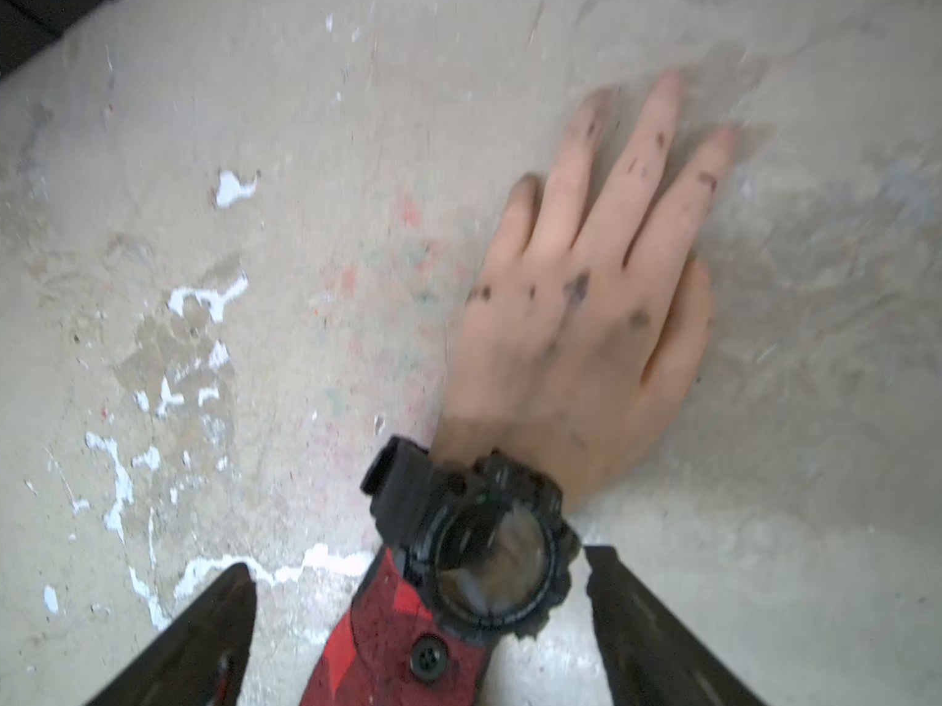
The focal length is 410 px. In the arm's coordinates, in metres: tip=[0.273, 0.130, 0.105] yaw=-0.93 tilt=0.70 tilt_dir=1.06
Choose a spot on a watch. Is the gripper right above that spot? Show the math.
Watch: pixel (491, 551)
Where the gripper would land: (457, 548)
Offset right in the image: about 0.009 m
Offset up in the image: about -0.002 m
Image right, in the arm's axes = (cos(yaw), sin(yaw)) = (cos(-0.93), sin(-0.93)) = (0.598, -0.802)
Image up, in the arm's axes = (-sin(yaw), cos(yaw)) = (0.802, 0.598)
Move = offset right * image right + offset up * image up = 0.009 * (0.598, -0.802) + (-0.002) * (0.802, 0.598) = (0.004, -0.008) m
New position = tip + move = (0.273, 0.130) + (0.004, -0.008) = (0.277, 0.122) m
Distance to move = sqrt(0.004^2 + (-0.008)^2) = 0.009 m
Lined up (within 0.02 m)? 0.009 < 0.02, so yes
